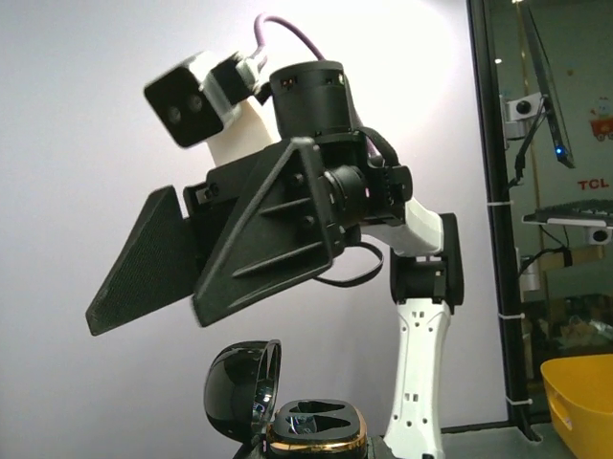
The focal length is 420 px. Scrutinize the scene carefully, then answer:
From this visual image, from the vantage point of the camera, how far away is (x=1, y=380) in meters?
0.794

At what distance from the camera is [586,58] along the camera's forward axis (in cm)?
236.3

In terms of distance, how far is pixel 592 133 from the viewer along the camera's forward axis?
237.5 centimetres

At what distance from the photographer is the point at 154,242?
22.9 centimetres

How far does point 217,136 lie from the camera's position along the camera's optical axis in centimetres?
24.5

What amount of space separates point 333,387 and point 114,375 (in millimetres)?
414

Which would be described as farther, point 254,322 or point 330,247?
point 254,322

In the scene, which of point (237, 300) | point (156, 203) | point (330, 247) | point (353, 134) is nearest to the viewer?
point (237, 300)

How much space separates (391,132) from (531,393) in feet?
1.778

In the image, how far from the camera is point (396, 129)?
755 millimetres

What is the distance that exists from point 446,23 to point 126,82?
23.31 inches

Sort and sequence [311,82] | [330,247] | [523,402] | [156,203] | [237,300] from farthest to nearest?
[523,402]
[311,82]
[156,203]
[330,247]
[237,300]

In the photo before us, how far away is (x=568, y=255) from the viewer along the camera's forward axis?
2.488 ft

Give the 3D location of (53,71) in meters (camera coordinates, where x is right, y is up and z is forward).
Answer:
(-0.467, 0.292, 0.774)

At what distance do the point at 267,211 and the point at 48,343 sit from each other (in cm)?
79.1

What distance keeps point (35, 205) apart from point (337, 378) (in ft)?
2.130

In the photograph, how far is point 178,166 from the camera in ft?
2.533

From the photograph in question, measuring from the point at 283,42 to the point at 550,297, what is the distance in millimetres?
2505

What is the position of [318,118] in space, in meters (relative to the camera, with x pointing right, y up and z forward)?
(0.009, 0.080, 0.298)

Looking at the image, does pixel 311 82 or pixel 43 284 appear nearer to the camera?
pixel 311 82

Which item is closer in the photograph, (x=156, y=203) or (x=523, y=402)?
(x=156, y=203)

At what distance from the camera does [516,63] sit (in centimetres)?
235.3

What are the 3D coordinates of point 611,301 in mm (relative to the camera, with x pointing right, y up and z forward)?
(1887, -448, 2504)
